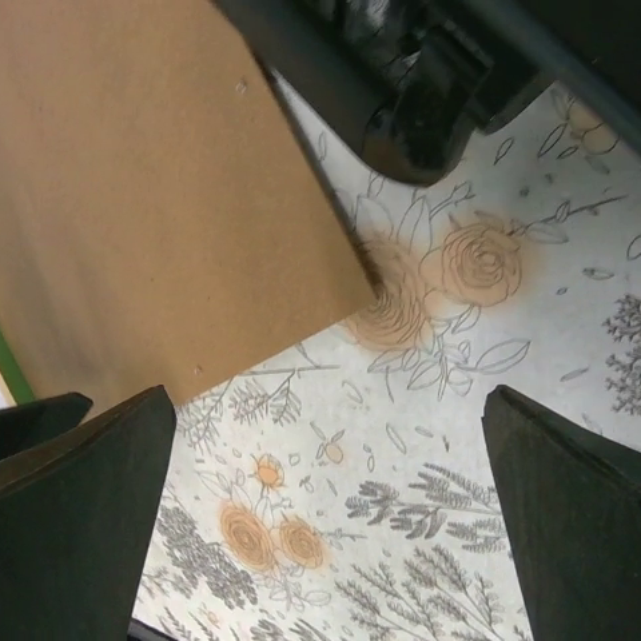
Input: Should the hand be moved left or right to match up with the brown board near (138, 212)?
1. right
2. left
Output: 2
Input: The brown board — how far ahead of the fingertips along the approach axis?
1. 13.5 centimeters
2. 4.2 centimeters
3. 7.5 centimeters
Output: 1
